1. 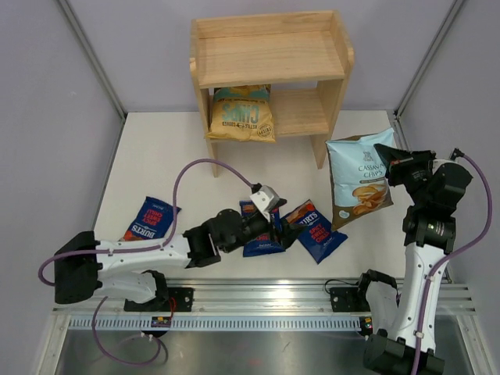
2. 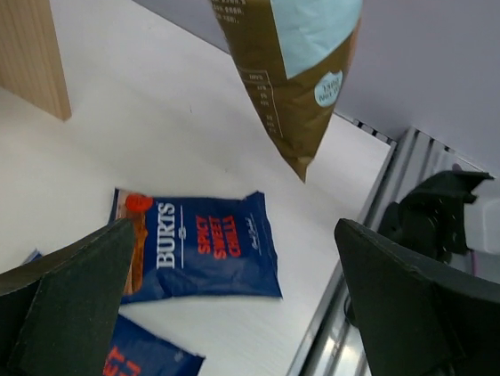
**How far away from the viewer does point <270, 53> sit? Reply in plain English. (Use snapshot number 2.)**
It's 21.5 cm away.

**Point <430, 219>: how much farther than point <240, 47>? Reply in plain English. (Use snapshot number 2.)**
Around 11.3 cm, I think.

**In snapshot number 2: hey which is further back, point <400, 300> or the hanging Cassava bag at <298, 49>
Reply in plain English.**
The more distant is the hanging Cassava bag at <298, 49>.

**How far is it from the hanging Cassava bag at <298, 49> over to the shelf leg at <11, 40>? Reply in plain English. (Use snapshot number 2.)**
Best guess: 36.5 cm.

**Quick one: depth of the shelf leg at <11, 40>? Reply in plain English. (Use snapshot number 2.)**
About 38.9 cm from the camera.

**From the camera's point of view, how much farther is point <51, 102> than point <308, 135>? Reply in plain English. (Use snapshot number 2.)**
Close to 18.3 cm.

